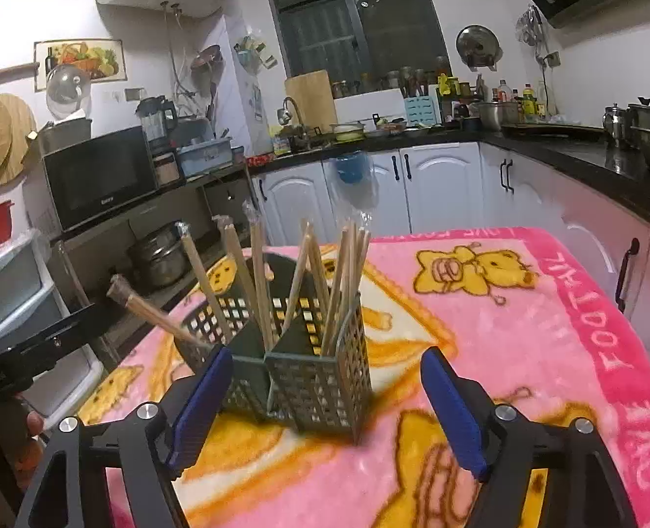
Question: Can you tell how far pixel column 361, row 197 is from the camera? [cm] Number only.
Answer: 156

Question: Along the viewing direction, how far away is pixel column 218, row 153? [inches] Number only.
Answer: 58

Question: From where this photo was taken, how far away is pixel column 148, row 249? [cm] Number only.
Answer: 104

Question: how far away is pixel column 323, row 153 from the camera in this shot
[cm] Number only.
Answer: 151

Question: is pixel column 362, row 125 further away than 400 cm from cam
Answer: No

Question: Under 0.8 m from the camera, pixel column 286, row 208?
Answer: No

